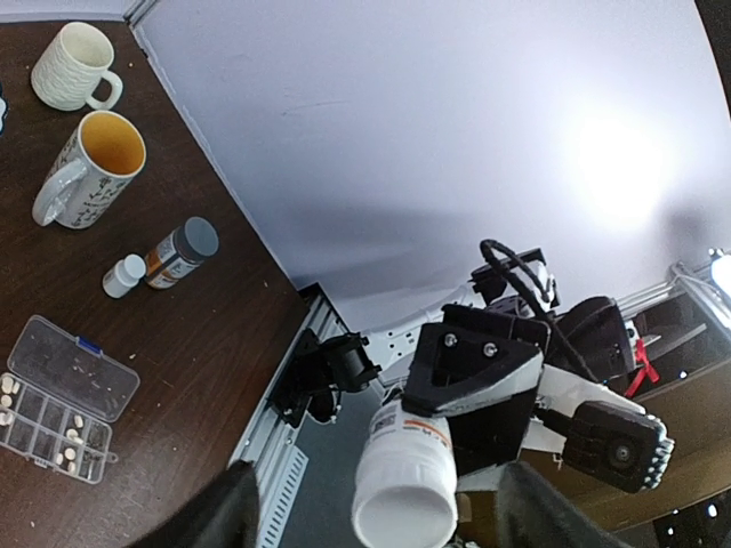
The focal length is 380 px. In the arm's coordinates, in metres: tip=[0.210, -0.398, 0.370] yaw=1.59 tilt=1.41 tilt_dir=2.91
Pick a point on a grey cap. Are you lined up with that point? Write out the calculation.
Grey cap: pixel (199, 233)
Spot straight below the gripper: (379, 484)
Gap right in the image ≈ -0.009 m
Gap up in the image ≈ 0.309 m
Image right, in the arm's axes = (cos(yaw), sin(yaw)) = (cos(1.59), sin(1.59)) = (-0.019, 1.000)
Image up, in the arm's axes = (-sin(yaw), cos(yaw)) = (-1.000, -0.019)
Move = gap right * image right + gap up * image up = -0.009 * (-0.019, 1.000) + 0.309 * (-1.000, -0.019) = (-0.309, -0.015) m
Target = tip + move = (0.210, -0.398) + (-0.309, -0.015) = (-0.099, -0.413) m
Distance to move = sqrt((-0.309)^2 + (-0.015)^2) = 0.309 m
Lined up (within 0.02 m)? 0.309 >= 0.02, so no
